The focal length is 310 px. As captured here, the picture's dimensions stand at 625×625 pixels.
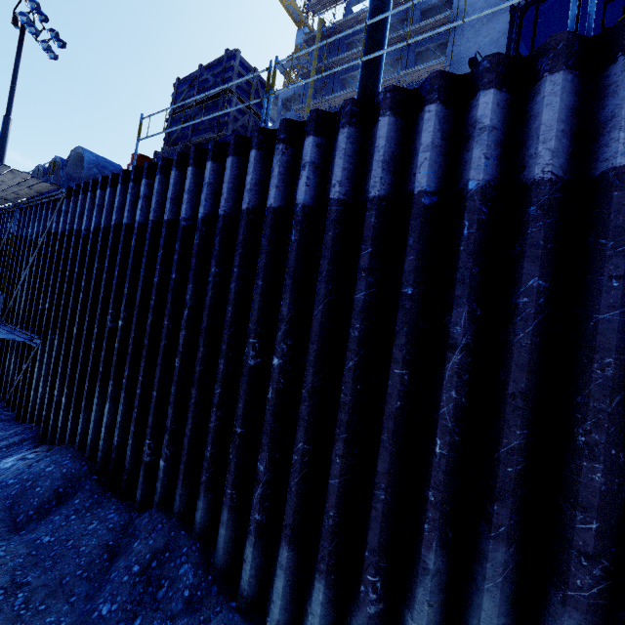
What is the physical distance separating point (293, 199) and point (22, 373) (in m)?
9.67

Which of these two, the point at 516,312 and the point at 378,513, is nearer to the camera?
the point at 516,312

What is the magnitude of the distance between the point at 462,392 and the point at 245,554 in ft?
10.9

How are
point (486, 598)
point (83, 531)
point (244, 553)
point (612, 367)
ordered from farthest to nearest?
point (83, 531)
point (244, 553)
point (486, 598)
point (612, 367)

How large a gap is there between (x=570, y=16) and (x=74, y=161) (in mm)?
12711

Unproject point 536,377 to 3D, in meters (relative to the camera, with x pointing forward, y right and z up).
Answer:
(2.53, 1.81, -0.52)

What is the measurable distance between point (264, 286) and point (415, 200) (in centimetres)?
213

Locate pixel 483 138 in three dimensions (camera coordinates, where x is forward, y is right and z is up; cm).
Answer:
(286, 157, 160)

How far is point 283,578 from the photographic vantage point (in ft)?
11.6

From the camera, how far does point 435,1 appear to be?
2664 cm

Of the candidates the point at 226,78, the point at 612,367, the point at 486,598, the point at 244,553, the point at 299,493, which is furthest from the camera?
the point at 226,78

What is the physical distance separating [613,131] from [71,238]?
10.3 m

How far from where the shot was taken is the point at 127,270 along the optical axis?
6.43 m

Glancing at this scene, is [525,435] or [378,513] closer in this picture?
[525,435]

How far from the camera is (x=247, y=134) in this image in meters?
6.93

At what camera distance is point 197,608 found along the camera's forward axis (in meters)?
3.72

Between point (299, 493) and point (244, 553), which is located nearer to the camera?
point (299, 493)

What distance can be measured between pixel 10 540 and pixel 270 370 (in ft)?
16.4

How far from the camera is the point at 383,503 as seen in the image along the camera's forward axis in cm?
302

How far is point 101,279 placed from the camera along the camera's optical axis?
6.97 meters

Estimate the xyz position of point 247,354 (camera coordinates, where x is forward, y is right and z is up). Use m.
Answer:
(4.19, -0.87, -0.57)

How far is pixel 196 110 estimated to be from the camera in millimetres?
7020

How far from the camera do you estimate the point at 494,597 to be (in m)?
2.47
